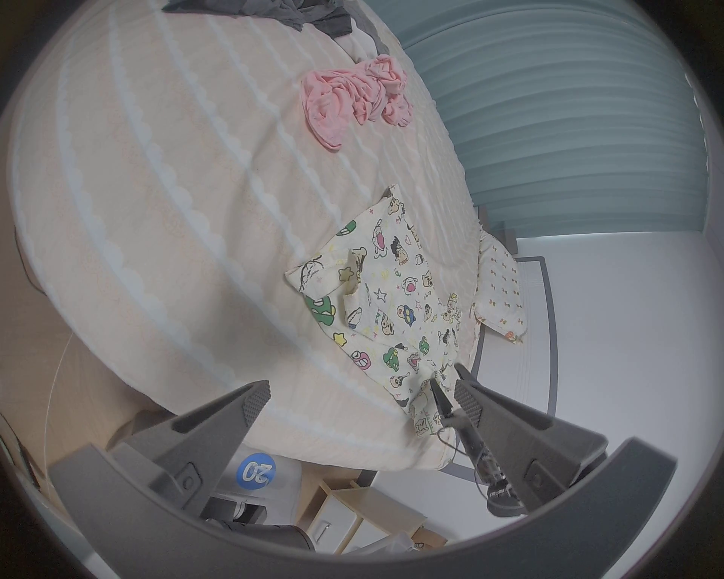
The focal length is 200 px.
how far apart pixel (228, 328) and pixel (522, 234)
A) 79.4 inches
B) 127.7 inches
A) 79.4 inches
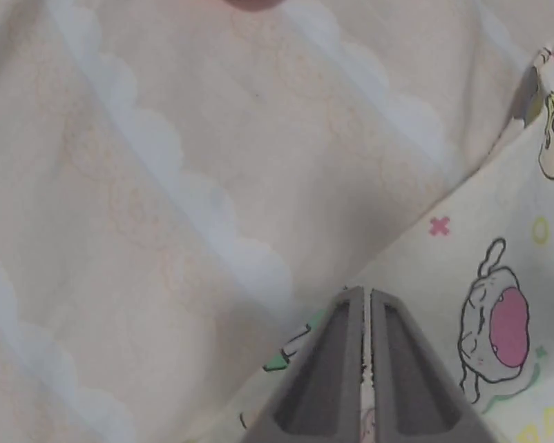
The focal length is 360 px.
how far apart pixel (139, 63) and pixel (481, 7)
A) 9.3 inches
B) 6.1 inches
B) 6.1 inches
